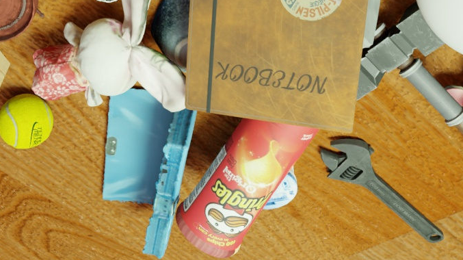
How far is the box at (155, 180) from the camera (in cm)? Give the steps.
Edge pixels: (185, 109), (155, 256)
Real size parallel to the image plane ≈ 19.1 cm
Size in pixels = sqrt((185 - 155)^2 + (256 - 109)^2) = 150 px
Focal length ≈ 630 px
Depth = focal length * real size / size in pixels = 630 * 19.1 / 150 = 80.2 cm
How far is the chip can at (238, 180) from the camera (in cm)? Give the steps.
Edge pixels: (282, 123), (198, 249)
Real size parallel to the image plane ≈ 17.3 cm
Size in pixels = sqrt((282 - 198)^2 + (249 - 123)^2) = 151 px
Depth = focal length * real size / size in pixels = 630 * 17.3 / 151 = 72.2 cm
